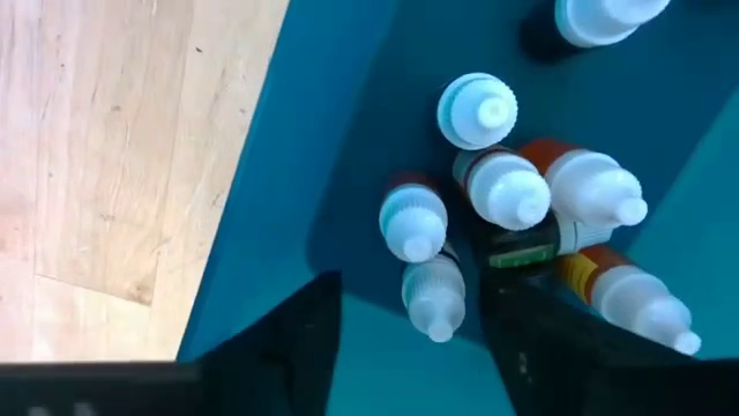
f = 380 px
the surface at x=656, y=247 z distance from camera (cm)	13
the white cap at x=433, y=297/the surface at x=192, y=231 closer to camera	white cap at x=433, y=297
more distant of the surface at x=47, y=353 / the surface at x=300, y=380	surface at x=47, y=353
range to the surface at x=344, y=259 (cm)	13
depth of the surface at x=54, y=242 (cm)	15
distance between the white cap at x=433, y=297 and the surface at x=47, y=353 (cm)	18
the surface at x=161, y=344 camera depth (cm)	16
